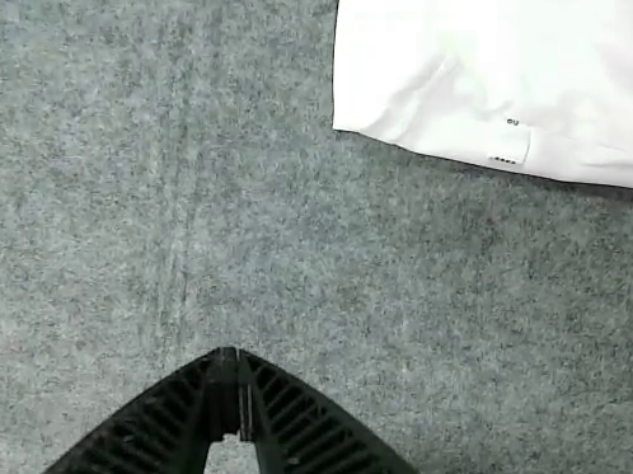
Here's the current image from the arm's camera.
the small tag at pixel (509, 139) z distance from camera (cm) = 21.8
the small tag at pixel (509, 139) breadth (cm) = 1.5
